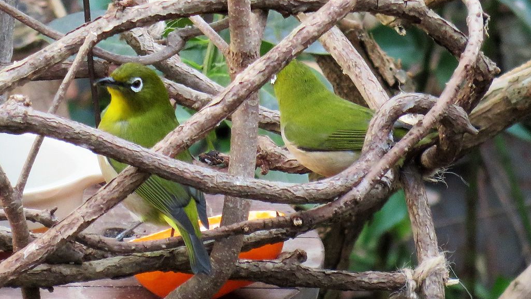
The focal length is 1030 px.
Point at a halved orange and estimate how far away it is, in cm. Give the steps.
Position in the image: (178, 278)
Edges: (137, 280), (283, 242)
Size in the image = sqrt((283 - 137)^2 + (280 - 242)^2) = 151 px
Actual size: about 8.1 cm
Distance = focal length * actual size / size in the image = 1030 * 8.1 / 151 = 55.3 cm
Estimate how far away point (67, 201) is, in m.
0.58
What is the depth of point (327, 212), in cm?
50.0
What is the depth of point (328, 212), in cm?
50.0
